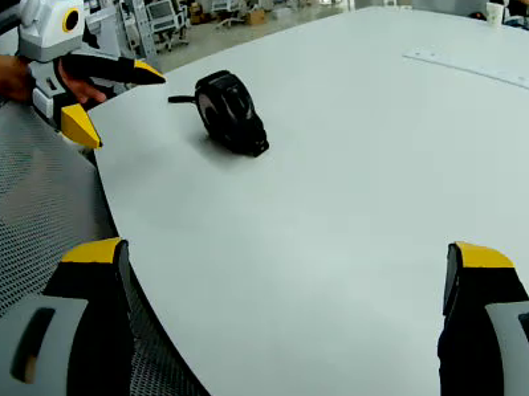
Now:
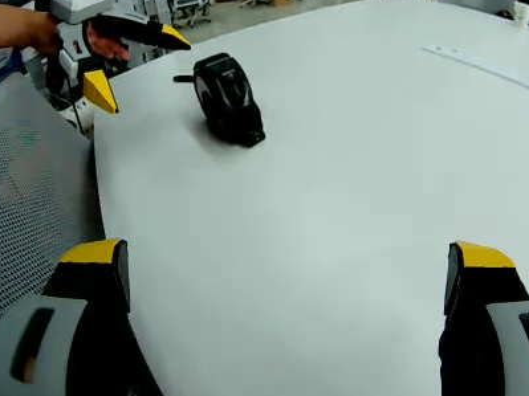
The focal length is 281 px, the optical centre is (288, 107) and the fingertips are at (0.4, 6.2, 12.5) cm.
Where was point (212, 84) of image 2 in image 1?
[217, 99]
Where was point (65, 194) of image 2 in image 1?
[76, 213]
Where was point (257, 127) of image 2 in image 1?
[261, 137]
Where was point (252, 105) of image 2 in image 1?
[254, 117]
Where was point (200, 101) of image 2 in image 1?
[203, 117]
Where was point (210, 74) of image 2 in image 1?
[214, 91]
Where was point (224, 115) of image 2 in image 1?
[230, 129]
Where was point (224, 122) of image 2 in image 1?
[230, 135]
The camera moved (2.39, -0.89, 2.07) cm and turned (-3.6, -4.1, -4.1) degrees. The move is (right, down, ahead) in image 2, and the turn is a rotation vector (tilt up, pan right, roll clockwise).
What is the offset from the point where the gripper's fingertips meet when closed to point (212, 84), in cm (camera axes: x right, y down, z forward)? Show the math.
Same point in image 1: (217, 99)
Lens distortion: small
Corrected for the turn = (217, 99) rotated by (3.6, 4.1, 4.1) degrees = (239, 77)
Parallax in x = 239 - 212 = 27 px
Pixels from centre = 239 - 288 = -49 px
Depth = (focal length · move right - pixels from centre · move ahead) / parallax = (281 · 2.39 - (-49) · 2.07) / 27 = (671.59 - (-101.43)) / 27 = 773.02 / 27 = 28.6 cm
Right of the camera ≈ -7.9 cm
Down from the camera ≈ -2.4 cm
From the fingertips = (right, down, depth) - fingertips = (-7.9, -2.4, 28.6) - (0.4, 6.2, 12.5) = (-8.3, -8.6, 16.1) cm
If I closed now, would that point be between the fingertips? no
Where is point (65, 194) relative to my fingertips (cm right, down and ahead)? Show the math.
Same point in image 1: (76, 213)
Lens distortion: too large to triangulate
Depth ≈ 21.3 cm
Right of the camera ≈ -23.0 cm
Down from the camera ≈ 9.0 cm
From the fingertips = (right, down, depth) - fingertips = (-23.0, 9.0, 21.3) - (0.4, 6.2, 12.5) = (-23.4, 2.8, 8.8) cm
If I closed now, would that point be between the fingertips? no
